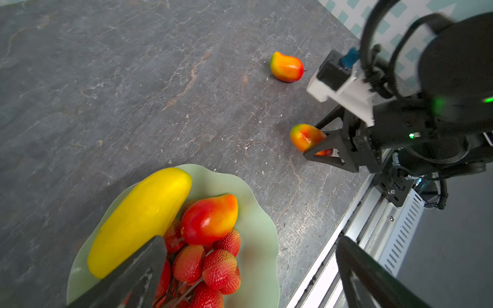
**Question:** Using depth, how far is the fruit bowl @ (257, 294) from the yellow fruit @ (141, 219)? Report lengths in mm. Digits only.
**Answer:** 164

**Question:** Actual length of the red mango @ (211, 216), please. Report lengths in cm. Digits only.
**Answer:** 7.1

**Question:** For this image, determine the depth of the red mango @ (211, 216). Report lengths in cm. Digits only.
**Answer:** 20.4

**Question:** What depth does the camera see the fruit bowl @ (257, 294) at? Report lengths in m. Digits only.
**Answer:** 0.216

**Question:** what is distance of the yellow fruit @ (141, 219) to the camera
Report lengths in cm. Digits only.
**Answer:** 16.9

